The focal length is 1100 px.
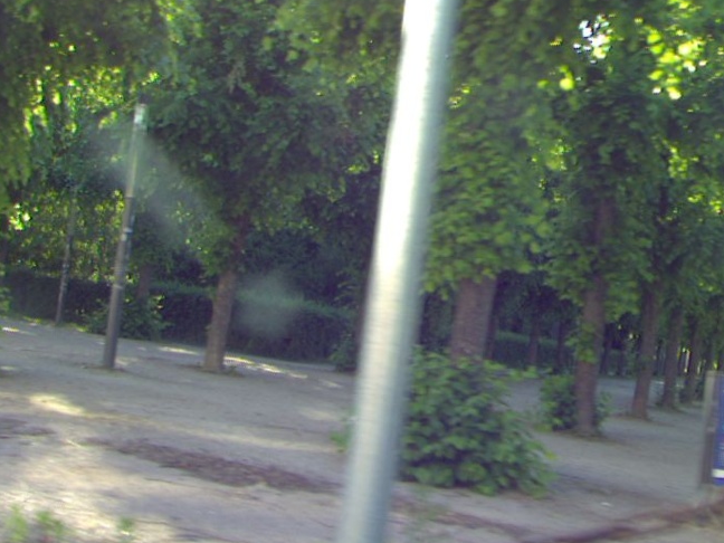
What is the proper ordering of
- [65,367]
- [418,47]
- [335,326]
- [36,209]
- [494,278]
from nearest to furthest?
[418,47]
[494,278]
[65,367]
[36,209]
[335,326]

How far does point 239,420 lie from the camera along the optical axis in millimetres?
11944

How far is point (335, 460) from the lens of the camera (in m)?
9.98

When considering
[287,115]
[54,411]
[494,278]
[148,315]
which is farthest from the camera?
[148,315]

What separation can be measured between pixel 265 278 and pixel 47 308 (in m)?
7.68

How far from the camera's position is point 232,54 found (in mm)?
18395

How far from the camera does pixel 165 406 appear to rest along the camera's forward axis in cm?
1250

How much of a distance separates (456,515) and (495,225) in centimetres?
306

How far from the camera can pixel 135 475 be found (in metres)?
7.59

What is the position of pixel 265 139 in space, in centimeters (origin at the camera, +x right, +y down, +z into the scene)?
(-161, -213, 1869)

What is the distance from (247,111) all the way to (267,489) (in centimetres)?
1252

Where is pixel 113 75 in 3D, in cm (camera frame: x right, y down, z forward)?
(-304, -231, 1374)

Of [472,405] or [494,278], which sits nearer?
[472,405]

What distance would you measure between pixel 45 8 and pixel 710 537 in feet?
29.5

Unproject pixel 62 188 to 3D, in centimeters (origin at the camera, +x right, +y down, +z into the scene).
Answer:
(-910, -243, 3398)

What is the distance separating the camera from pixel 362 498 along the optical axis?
26.2 feet

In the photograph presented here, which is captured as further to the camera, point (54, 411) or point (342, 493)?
point (54, 411)

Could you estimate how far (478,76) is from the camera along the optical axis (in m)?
10.1

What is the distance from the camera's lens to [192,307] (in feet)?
113

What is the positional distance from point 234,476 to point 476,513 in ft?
6.00

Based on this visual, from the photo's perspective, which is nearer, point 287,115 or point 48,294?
point 287,115

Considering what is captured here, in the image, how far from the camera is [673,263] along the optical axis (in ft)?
73.8

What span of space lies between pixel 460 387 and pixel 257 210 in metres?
10.6
